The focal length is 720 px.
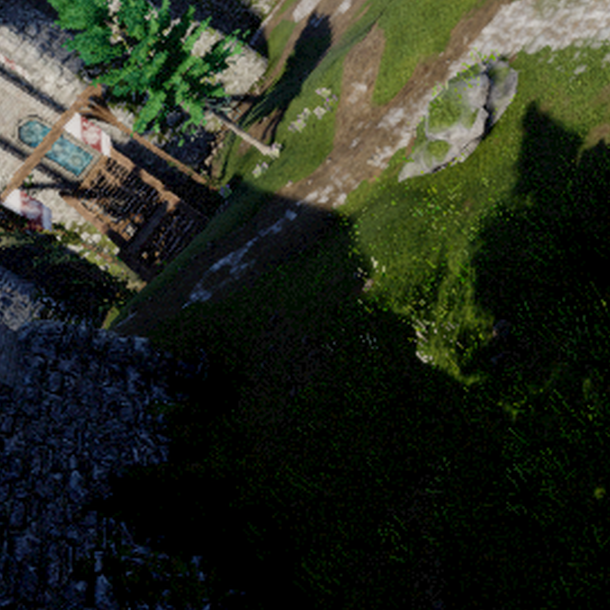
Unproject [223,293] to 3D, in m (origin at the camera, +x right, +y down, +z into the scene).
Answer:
(-2.23, -0.55, 22.69)

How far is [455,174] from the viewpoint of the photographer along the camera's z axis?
18.0 m

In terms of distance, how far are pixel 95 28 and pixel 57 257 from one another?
972 centimetres

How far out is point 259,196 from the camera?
89.1 feet

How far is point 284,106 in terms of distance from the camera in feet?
112

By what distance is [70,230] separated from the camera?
125 ft

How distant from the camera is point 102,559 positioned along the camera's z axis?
11.6 m

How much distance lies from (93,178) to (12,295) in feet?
22.6

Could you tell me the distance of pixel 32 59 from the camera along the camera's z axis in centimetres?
3870

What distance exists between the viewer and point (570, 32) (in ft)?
55.4

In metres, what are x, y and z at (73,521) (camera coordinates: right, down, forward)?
(-3.22, 2.97, 12.30)

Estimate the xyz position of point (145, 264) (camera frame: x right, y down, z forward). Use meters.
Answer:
(-6.42, -2.05, 32.37)

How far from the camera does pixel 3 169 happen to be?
131 ft

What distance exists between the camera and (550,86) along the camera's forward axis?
16.4 metres
